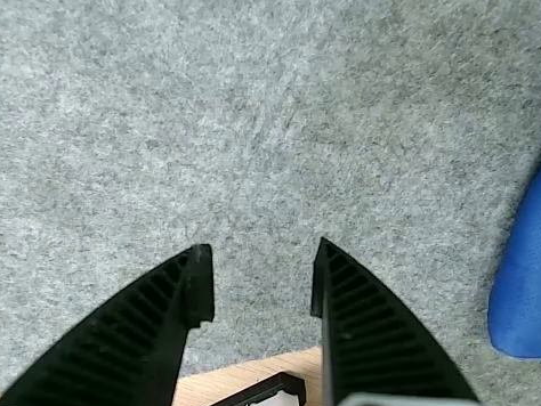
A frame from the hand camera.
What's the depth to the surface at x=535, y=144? ~20.0 centimetres.
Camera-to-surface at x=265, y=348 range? ~23.6 centimetres.
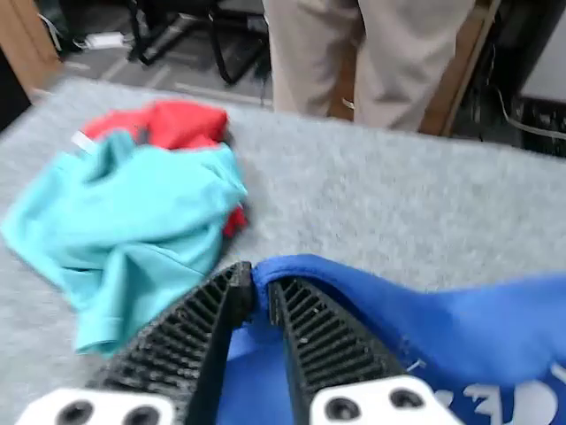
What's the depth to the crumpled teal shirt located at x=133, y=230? ~33.1 centimetres.
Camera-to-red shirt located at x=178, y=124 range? ~40.0 centimetres.
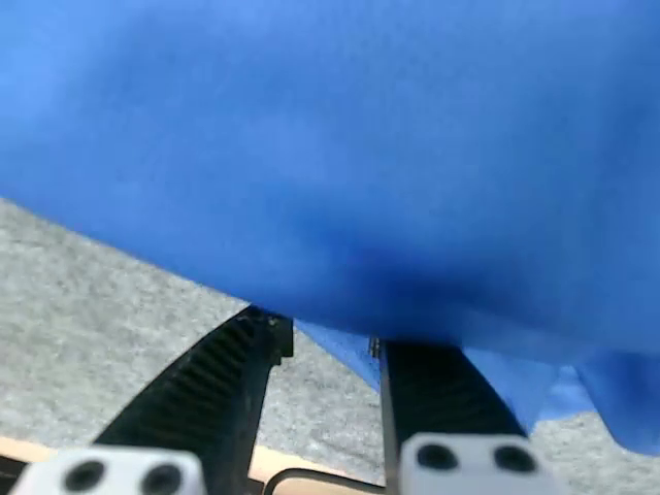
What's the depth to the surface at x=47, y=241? ~12.2 centimetres.
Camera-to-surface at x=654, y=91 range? ~8.5 centimetres.
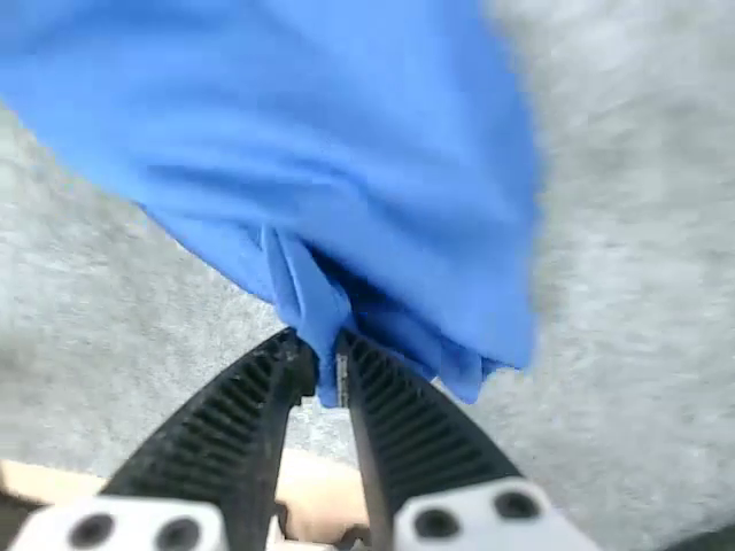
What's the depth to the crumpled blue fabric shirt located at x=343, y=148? ~17.5 centimetres.
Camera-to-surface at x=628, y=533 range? ~27.7 centimetres.
